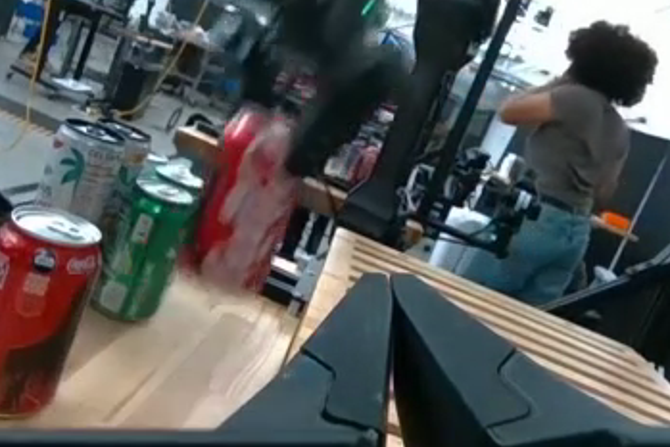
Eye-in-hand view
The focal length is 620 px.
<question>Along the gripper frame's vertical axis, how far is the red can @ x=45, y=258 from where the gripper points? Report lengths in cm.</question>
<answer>down: 11.0 centimeters</answer>
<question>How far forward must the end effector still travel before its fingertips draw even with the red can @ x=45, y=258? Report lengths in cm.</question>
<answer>24.5 centimeters</answer>
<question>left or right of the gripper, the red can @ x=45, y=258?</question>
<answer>left</answer>
